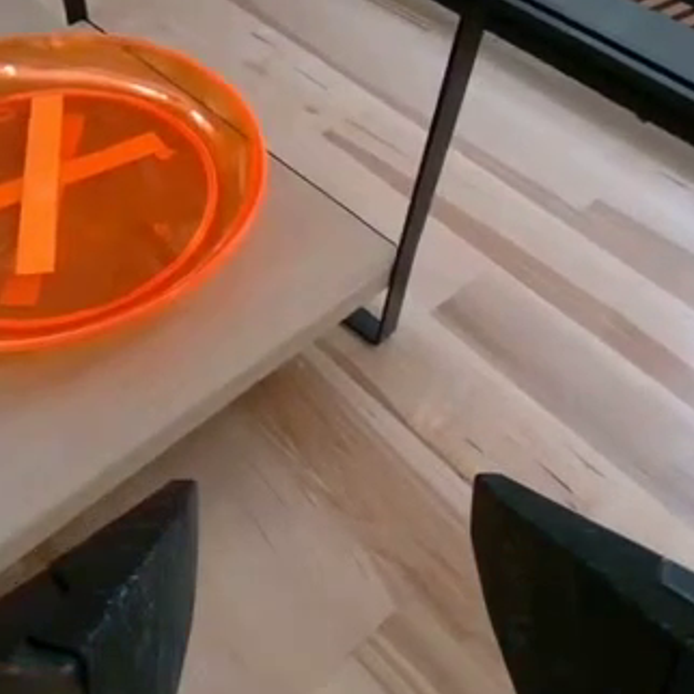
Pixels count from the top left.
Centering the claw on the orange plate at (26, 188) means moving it 9.7cm left and 3.5cm up.
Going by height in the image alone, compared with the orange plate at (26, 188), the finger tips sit lower.
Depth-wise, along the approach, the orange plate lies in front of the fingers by 16.2cm.
